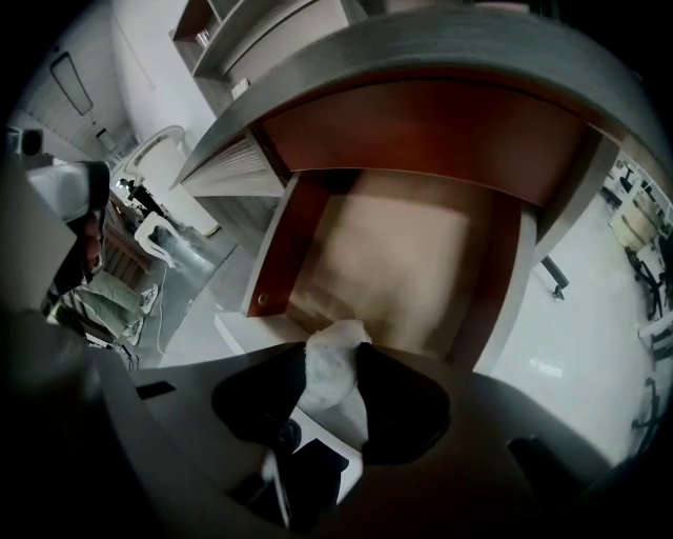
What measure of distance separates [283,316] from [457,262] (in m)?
0.20

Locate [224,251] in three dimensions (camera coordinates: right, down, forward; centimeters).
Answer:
(-66.5, -8.9, 82.0)

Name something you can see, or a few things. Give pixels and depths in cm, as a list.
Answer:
- open drawer [289,247]: 16.4 cm

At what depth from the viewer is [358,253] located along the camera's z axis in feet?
0.53

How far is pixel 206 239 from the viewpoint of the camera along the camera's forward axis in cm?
99.8

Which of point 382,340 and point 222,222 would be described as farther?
point 222,222

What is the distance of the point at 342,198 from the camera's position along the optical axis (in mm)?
176

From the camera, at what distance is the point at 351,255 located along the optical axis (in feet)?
0.54

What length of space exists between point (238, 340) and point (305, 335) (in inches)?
3.04

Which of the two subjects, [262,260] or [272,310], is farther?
[272,310]

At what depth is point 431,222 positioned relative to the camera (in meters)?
0.13

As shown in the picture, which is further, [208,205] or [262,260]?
[208,205]

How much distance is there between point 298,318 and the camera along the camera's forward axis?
18.5 cm

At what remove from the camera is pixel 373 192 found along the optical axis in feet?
0.53

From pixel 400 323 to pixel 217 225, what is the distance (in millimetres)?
1303

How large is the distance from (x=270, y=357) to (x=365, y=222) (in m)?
0.14

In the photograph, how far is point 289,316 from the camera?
190mm

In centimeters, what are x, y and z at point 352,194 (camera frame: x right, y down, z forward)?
(1.8, -8.2, 17.1)
